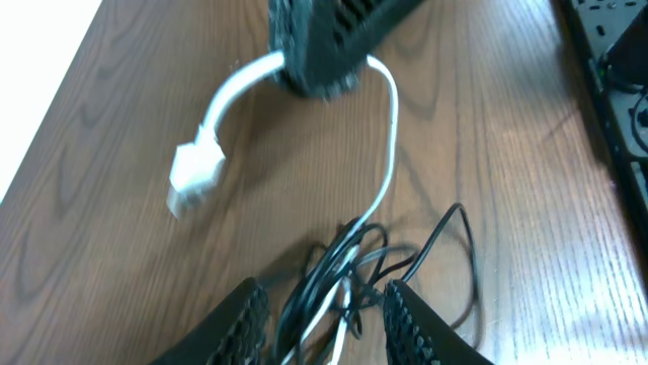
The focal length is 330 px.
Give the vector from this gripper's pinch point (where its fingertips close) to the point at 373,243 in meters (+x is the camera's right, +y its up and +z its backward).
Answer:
(0.048, -0.027, -0.234)

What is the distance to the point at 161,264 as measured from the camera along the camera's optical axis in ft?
1.188

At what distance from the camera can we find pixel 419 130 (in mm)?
374

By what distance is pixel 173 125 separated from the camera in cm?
44.4

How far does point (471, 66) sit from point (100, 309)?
0.507m

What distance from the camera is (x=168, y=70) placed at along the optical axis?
0.492m

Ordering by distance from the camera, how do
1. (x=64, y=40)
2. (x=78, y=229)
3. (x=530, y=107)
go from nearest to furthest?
(x=530, y=107)
(x=78, y=229)
(x=64, y=40)

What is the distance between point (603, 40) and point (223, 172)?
0.447 metres

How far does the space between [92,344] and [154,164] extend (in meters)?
0.210

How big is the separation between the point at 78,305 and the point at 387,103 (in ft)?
1.374

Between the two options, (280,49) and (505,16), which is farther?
(505,16)

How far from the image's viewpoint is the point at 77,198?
1.384 ft

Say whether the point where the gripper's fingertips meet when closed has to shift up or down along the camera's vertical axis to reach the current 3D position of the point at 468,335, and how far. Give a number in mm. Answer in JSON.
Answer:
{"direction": "down", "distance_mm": 97}

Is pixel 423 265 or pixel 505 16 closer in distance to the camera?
pixel 423 265

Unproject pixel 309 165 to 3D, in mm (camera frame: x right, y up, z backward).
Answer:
(-20, 20, -380)

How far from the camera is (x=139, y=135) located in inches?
17.64

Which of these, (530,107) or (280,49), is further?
(530,107)

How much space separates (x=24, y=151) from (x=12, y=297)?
21.5 cm

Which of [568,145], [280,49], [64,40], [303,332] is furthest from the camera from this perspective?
[64,40]

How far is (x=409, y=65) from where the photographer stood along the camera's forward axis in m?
0.415

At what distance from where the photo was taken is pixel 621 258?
28.5 cm

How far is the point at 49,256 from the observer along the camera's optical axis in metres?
0.393

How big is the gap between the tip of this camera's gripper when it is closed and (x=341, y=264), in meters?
0.223

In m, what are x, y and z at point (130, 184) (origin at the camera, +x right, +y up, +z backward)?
(-0.251, -0.001, -0.417)

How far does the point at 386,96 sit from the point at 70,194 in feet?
1.402

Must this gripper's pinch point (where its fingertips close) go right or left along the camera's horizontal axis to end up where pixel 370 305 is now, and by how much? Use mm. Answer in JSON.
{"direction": "right", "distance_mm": 42}

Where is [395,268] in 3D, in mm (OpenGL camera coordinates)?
(66, -82, -316)
